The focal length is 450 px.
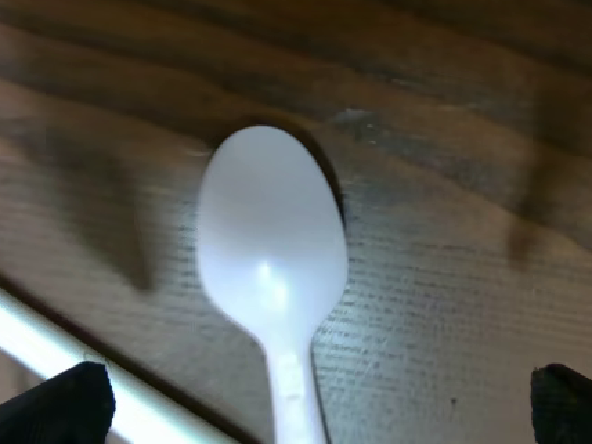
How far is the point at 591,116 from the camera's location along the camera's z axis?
0.09 m

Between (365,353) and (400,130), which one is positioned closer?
(400,130)

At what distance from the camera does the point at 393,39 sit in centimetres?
8.6

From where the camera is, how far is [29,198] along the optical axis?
10.3 cm

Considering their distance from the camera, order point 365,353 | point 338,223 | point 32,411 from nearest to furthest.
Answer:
point 32,411, point 338,223, point 365,353

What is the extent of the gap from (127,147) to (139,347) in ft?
0.19

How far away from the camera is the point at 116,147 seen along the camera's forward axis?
3.82 inches

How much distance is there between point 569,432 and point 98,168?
0.11 metres

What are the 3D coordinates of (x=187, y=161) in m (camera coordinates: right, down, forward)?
(-0.023, -0.013, 0.098)

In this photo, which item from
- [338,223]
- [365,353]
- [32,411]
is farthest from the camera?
[365,353]

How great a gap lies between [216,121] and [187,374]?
74mm

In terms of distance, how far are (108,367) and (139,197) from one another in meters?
0.05

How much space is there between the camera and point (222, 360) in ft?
0.41

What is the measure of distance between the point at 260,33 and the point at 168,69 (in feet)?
0.06

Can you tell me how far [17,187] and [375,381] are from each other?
10.4 cm

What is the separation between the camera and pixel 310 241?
0.10m

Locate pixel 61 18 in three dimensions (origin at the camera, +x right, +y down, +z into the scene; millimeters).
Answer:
(-44, -38, 86)

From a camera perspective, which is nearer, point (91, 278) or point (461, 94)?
point (461, 94)

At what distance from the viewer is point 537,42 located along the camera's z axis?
8.5cm

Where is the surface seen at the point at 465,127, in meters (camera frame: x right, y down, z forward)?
(0.036, -0.020, 0.093)

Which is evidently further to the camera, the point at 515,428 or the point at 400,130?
the point at 515,428

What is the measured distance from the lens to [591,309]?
115 millimetres

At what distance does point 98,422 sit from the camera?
0.10m
